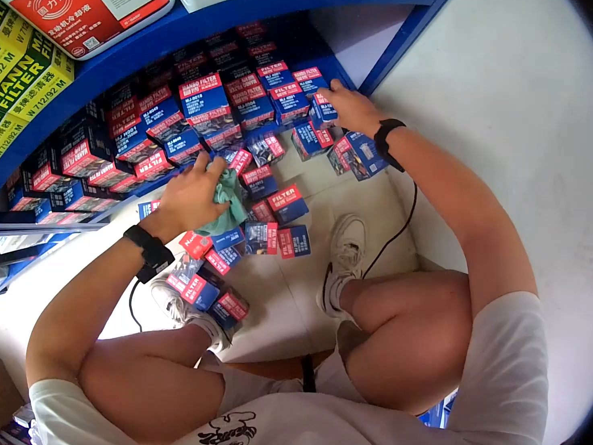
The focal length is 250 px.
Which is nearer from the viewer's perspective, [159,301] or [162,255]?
[162,255]

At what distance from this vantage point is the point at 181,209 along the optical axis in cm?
32.4

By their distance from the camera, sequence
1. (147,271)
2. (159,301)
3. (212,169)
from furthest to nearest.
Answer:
(159,301) > (212,169) > (147,271)

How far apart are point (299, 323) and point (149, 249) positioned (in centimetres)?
50.5

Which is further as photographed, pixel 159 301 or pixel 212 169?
pixel 159 301

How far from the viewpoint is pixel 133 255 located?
0.852ft

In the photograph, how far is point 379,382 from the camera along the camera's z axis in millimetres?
253

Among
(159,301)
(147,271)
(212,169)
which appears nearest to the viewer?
(147,271)

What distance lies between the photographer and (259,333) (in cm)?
66.3

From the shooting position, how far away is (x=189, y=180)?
0.35 meters

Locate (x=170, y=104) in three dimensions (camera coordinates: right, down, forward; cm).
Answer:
(-22.8, -22.3, 38.1)

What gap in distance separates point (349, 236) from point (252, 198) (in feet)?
0.90

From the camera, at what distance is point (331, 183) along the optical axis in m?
0.70

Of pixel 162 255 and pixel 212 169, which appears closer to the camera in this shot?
pixel 162 255

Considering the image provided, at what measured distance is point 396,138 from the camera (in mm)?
351

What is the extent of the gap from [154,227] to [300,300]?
0.49m

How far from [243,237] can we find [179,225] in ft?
0.75

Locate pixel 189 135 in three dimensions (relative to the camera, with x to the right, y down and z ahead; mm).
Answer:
(-223, -187, 471)

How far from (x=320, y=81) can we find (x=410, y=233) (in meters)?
0.51

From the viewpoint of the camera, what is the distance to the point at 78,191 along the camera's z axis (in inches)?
13.79

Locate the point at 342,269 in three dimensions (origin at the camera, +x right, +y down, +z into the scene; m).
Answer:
(0.114, 0.113, 0.596)

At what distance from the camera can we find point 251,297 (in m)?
0.67

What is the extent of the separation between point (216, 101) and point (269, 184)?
278mm
